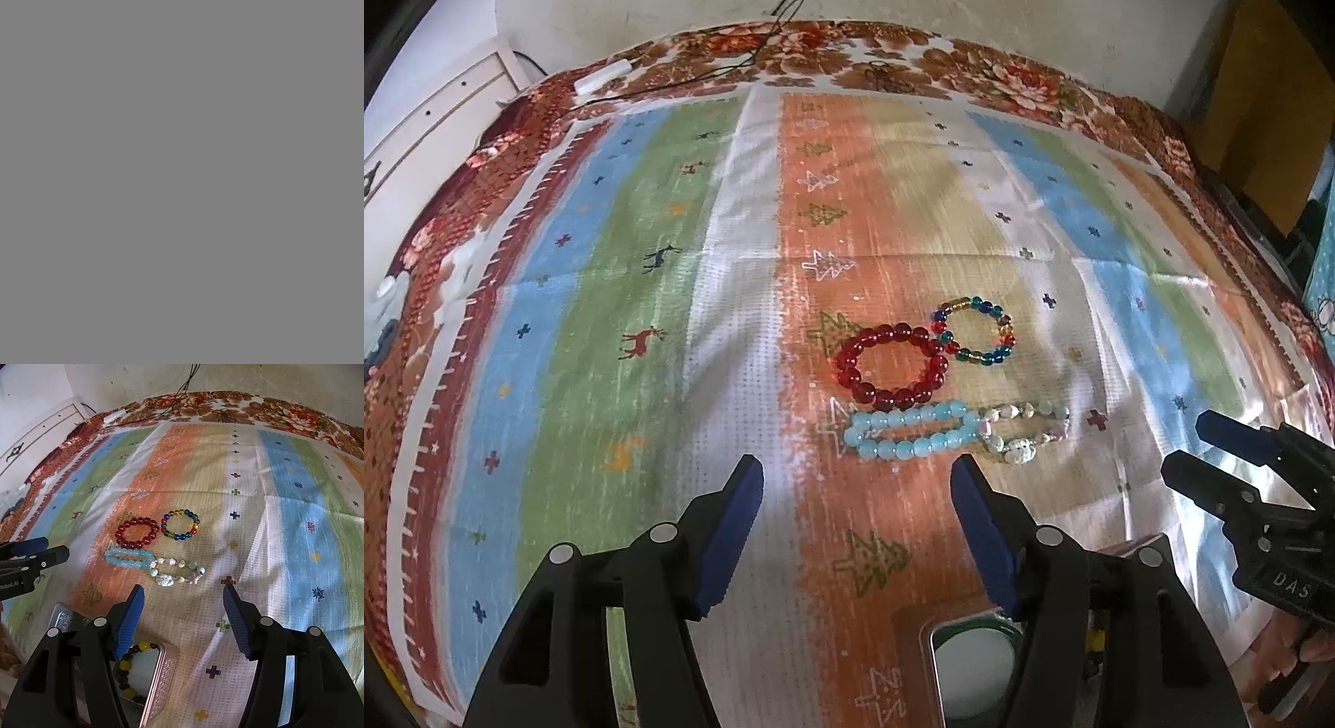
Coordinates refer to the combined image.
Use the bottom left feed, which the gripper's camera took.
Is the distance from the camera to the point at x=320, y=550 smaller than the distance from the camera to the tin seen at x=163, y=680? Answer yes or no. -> No
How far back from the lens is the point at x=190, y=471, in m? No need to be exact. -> 0.36 m
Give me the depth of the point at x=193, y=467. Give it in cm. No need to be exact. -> 36 cm
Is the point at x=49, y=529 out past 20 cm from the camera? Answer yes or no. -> Yes
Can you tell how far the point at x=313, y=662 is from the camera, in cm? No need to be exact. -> 4 cm
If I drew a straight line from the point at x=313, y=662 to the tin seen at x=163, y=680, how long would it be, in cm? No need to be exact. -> 13 cm
